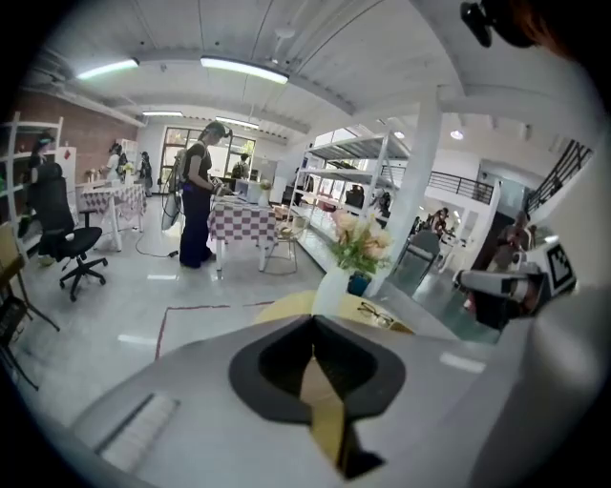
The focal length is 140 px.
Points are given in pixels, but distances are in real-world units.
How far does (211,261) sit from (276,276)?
86.6cm

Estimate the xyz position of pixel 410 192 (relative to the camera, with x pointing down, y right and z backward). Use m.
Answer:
(-0.559, 1.107, -1.334)

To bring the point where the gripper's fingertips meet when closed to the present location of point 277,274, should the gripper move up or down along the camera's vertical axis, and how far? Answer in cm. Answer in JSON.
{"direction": "down", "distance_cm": 34.1}

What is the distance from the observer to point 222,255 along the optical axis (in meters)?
1.803

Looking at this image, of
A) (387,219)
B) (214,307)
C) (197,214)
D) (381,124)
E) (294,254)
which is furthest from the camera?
(381,124)

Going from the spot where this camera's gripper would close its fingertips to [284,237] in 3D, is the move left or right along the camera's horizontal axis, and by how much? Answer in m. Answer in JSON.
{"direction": "left", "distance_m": 0.298}

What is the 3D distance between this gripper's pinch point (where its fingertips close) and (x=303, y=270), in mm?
1918

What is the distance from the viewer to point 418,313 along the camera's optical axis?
4.727ft

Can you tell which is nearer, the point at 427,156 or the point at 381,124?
the point at 427,156

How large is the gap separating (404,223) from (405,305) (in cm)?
106.7

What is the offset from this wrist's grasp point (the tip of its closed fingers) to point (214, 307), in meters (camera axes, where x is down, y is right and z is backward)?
(0.517, -0.848, -0.963)

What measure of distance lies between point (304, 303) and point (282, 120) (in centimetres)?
441.2

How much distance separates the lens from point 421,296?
1.644 metres

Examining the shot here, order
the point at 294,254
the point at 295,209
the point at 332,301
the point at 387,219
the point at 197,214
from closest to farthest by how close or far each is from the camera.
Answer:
the point at 332,301, the point at 197,214, the point at 387,219, the point at 294,254, the point at 295,209

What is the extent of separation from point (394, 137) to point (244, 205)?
69.11 inches

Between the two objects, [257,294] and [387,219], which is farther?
[387,219]

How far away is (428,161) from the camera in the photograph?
3.911 feet

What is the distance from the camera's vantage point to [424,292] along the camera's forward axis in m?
1.785

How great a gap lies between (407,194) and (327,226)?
4.026 ft

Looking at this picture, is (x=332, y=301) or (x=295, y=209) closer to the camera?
(x=332, y=301)

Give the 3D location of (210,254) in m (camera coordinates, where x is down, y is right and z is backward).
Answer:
(0.160, -1.320, -1.697)

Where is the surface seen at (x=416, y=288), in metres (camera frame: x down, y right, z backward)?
(0.690, 1.625, -1.837)

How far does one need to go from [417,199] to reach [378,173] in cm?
58.9

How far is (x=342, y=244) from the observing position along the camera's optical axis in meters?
0.305

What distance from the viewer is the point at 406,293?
1.663m

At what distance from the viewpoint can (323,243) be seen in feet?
9.073

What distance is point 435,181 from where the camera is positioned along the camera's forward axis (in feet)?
17.094
